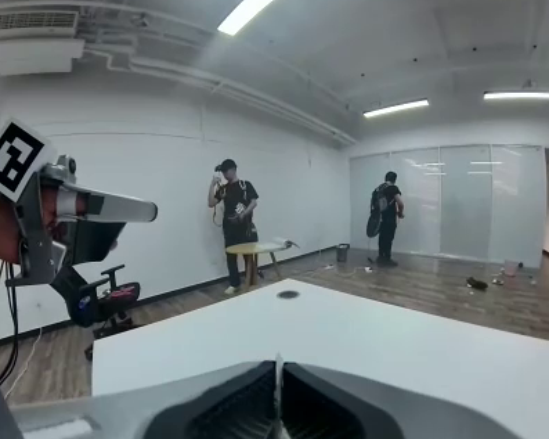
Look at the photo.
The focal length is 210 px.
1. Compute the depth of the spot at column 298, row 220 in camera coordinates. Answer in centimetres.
404.6cm from the camera.
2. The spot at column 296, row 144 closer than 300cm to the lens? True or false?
false
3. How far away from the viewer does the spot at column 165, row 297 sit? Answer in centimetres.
Its depth is about 233.5cm.
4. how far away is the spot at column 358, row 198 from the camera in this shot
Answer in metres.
4.924m or so.
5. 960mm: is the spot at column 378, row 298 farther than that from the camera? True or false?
true
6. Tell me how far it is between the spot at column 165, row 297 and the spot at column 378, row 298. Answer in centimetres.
Just about 254.4cm.
